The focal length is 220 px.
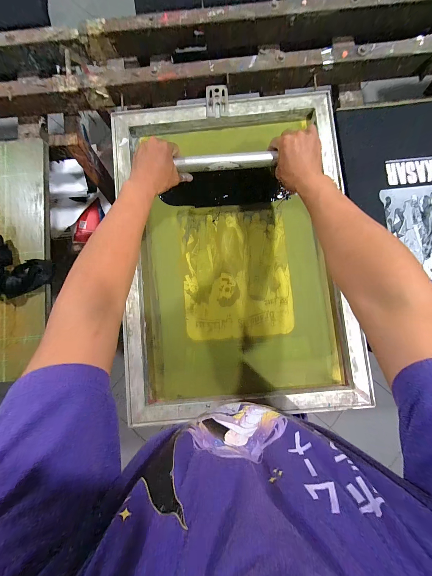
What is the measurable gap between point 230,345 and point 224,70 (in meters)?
0.647

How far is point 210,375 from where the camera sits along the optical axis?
493 mm

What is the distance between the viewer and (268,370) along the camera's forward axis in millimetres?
493

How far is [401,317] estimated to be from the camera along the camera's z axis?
0.234 metres

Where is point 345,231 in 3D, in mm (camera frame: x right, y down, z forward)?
(177, -78, 297)

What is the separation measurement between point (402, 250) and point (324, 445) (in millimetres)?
239

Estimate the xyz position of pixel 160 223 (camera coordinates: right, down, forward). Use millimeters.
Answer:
(-133, -156, 519)

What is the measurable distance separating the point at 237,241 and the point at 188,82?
0.414 m

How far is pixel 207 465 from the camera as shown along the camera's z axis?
0.730 ft

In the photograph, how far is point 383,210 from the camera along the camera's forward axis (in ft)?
1.688

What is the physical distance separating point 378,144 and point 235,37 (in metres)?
0.461

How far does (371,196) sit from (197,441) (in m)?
0.644

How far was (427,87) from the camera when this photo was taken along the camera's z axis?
555mm

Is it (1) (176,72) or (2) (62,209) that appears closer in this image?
(1) (176,72)

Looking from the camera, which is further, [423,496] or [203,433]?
[203,433]

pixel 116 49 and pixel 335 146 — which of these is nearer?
pixel 335 146

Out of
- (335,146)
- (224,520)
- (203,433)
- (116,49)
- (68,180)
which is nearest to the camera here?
(224,520)

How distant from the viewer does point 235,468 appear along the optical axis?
0.213 m

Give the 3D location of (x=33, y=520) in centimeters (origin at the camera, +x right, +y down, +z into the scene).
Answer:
(-11.7, 14.9, 13.8)

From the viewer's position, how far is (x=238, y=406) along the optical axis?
1.219 ft

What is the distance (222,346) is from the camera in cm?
49.7

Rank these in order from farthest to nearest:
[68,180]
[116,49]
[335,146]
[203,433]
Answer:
1. [68,180]
2. [116,49]
3. [335,146]
4. [203,433]

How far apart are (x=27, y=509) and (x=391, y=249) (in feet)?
1.309
